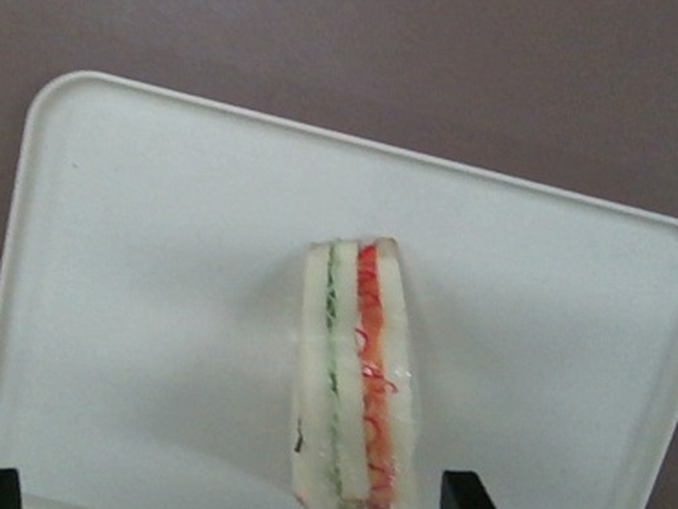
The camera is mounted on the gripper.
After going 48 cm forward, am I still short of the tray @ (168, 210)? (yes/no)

No.

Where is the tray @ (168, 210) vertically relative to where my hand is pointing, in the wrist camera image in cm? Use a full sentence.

In the wrist camera image, the vertical offset of the tray @ (168, 210) from the gripper's pointing line is 3.7 cm up.

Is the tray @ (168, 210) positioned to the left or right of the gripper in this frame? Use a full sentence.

With respect to the fingers, the tray @ (168, 210) is located on the left.

